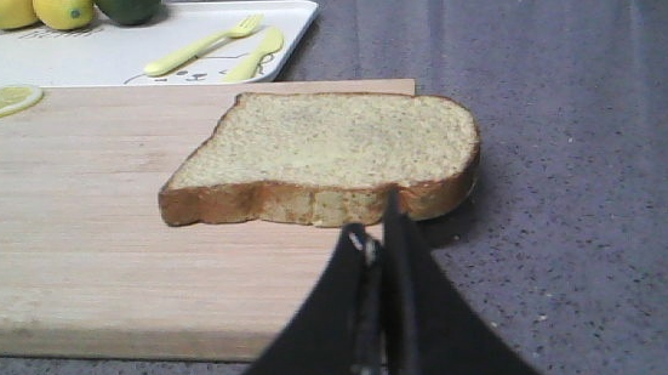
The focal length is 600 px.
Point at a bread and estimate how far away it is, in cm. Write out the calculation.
Location: (330, 157)
Edges: (186, 160), (478, 160)
Span in the image = 478 − 186 = 292 px
True span ≈ 14.1 cm
Depth = focal length × true span ÷ span in the image = 600 × 14.1 ÷ 292 = 29.0 cm
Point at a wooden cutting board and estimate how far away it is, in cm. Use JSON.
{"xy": [83, 227], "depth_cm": 27.5}
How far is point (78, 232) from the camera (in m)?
0.272
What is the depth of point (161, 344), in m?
0.216
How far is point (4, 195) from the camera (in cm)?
30.6
